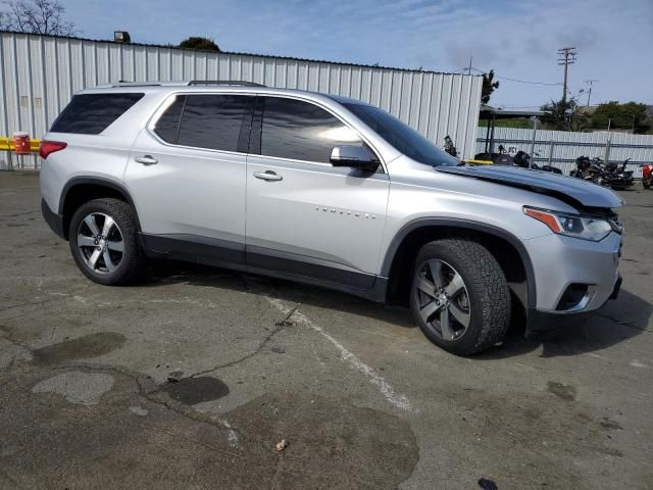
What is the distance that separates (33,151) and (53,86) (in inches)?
73.2

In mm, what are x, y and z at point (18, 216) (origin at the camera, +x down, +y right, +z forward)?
(-438, -4800, 8336)

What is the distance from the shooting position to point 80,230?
16.5 feet

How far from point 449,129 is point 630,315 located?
13.3 metres

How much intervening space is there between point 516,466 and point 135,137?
3938mm

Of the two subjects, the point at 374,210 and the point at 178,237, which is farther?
the point at 178,237

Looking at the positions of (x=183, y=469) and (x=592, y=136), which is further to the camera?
(x=592, y=136)

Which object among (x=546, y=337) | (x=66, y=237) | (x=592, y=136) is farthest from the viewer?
(x=592, y=136)

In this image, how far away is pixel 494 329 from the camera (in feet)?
11.8

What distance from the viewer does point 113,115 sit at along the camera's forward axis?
491 centimetres

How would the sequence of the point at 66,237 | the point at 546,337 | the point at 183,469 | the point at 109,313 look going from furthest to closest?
the point at 66,237 → the point at 109,313 → the point at 546,337 → the point at 183,469

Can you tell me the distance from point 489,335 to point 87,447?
2503 millimetres

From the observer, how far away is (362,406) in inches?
121

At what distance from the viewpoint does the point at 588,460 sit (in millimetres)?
2682

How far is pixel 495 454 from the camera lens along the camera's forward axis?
106 inches

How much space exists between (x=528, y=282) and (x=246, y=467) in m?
2.11

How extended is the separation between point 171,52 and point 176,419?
13.6m

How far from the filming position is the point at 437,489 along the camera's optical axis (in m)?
2.41

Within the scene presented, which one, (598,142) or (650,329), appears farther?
(598,142)

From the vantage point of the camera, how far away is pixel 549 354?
398 cm

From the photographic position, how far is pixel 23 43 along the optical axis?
13.7 metres

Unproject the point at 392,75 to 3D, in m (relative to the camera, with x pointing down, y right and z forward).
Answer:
(-5.20, 2.02, 16.36)

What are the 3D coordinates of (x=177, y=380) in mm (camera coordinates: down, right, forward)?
(832, -920, 3289)
